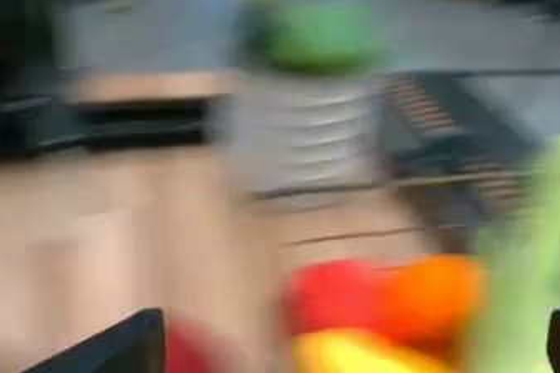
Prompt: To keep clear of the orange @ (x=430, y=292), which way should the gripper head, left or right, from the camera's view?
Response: left

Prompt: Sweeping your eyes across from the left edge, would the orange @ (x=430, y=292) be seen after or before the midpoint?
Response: after

